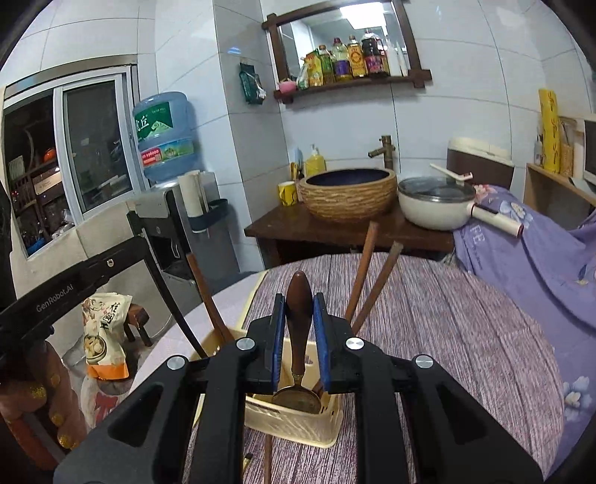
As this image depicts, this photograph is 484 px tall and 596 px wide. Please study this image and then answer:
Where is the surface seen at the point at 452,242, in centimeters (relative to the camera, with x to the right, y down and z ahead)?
(46.6, 0.6, 57.8)

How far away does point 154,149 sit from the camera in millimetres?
742

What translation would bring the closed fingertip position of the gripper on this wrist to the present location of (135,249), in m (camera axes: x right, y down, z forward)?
(-0.117, -0.030, 0.004)

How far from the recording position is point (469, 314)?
326mm

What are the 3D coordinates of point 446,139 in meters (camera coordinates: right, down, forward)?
(0.668, -0.452, 0.799)

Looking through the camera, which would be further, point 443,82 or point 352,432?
point 443,82

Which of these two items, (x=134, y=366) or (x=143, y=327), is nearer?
(x=134, y=366)

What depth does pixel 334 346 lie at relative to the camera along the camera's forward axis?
74 mm

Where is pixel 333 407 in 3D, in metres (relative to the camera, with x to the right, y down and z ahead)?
(0.027, 0.128, 0.140)

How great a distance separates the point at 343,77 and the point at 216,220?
2.707 feet

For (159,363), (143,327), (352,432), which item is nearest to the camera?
(352,432)

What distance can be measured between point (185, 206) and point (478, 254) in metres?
1.028

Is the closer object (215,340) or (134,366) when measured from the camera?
(215,340)

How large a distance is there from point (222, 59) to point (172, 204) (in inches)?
25.19

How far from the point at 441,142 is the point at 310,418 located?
1097mm

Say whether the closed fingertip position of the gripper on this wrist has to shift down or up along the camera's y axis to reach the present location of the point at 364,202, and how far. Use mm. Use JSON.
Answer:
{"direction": "up", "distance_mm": 160}

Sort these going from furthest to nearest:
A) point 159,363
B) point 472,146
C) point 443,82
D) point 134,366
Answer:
point 443,82
point 472,146
point 134,366
point 159,363

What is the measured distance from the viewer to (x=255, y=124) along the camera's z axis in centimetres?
94.3

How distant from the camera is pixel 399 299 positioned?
1.366ft

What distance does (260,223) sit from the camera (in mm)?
968

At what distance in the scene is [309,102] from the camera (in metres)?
1.008

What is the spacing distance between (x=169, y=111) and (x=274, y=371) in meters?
0.998

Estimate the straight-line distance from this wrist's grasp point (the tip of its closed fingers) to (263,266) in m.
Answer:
0.978

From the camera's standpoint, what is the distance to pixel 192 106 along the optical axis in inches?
33.14

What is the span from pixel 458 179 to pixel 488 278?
12.78 inches

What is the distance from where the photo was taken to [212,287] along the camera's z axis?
101.4 centimetres

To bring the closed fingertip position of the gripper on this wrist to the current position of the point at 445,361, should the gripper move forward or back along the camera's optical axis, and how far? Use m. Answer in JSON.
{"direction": "forward", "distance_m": 0.134}
